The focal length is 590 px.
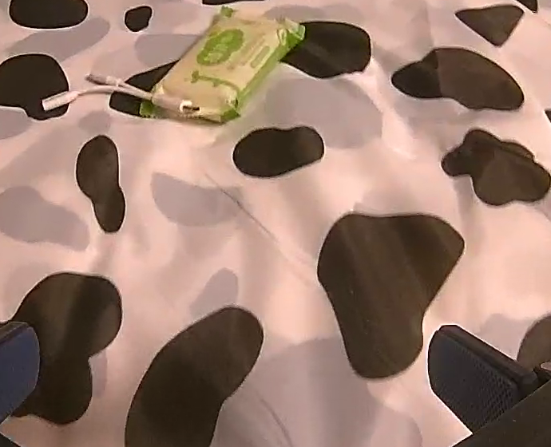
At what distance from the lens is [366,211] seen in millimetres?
295

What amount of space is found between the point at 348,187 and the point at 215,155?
7.6cm

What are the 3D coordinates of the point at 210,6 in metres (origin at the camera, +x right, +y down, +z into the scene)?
(-0.048, -0.163, 0.429)

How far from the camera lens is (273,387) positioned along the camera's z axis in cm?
24.3

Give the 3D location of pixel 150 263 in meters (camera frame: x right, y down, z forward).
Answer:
(-0.058, 0.019, 0.277)

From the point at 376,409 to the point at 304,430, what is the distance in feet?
0.101

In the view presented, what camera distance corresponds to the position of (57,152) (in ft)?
1.047

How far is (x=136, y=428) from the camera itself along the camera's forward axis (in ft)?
0.770

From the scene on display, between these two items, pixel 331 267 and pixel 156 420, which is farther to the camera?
pixel 331 267

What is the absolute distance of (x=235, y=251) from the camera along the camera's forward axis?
0.936 ft

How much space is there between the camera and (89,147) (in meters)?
0.323

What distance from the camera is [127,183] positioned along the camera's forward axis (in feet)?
1.015

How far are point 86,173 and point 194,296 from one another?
9.7cm

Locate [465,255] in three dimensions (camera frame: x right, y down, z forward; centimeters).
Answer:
(9.3, 1.6, 28.3)

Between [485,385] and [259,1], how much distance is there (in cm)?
38.5

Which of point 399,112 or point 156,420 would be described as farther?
point 399,112

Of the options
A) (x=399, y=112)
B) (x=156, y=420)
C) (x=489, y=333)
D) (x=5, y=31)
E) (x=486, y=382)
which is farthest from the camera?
(x=5, y=31)

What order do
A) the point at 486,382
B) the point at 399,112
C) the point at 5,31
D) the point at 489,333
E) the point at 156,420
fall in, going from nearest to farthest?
the point at 486,382 → the point at 156,420 → the point at 489,333 → the point at 399,112 → the point at 5,31

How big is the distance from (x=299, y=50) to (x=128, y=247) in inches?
7.39

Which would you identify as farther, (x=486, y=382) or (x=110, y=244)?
(x=110, y=244)

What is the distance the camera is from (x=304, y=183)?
305 mm

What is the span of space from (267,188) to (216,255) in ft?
0.154

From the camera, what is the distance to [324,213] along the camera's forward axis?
294mm
